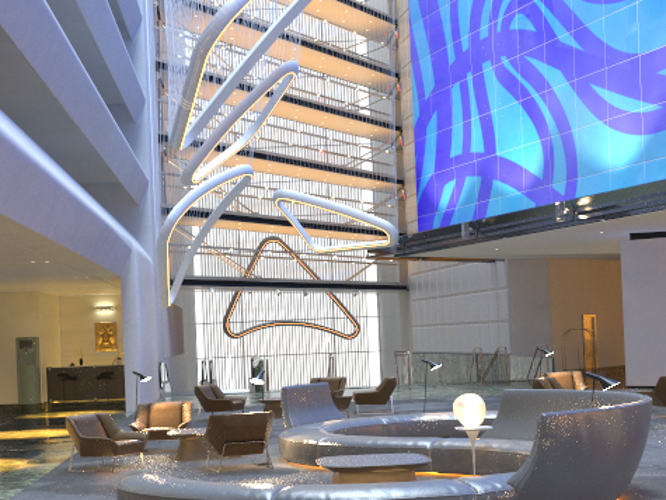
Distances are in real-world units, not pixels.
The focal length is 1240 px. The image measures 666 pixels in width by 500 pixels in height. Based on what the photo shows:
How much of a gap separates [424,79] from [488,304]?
437 inches

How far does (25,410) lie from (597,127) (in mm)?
16942

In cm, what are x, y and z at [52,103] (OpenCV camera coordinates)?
(-578, -301, 2557)

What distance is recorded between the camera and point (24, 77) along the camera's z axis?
2305 cm

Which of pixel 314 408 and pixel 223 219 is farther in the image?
pixel 223 219

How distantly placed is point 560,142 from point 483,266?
1600 centimetres

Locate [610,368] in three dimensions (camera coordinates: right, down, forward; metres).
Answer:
(10.57, 4.55, 47.82)

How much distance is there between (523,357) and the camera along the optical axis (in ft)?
145

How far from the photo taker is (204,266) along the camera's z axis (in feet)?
151

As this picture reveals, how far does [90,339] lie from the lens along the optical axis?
4254 centimetres

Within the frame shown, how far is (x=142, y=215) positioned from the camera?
38685mm

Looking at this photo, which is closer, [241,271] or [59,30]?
[59,30]

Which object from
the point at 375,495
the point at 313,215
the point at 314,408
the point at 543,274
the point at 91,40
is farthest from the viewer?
the point at 313,215

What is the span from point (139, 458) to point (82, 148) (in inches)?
582

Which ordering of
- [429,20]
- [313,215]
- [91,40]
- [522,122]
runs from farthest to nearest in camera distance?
[313,215], [429,20], [522,122], [91,40]

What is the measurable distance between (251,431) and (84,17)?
13.0 m

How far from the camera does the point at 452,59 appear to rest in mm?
39422

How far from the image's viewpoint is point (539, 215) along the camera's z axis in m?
31.7

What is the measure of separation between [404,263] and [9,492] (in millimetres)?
46506

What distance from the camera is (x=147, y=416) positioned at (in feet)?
65.0

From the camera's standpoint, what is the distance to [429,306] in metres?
56.9

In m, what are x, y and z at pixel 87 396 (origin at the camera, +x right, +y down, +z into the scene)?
(-7.62, 4.55, 38.10)

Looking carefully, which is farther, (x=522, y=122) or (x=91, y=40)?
(x=522, y=122)
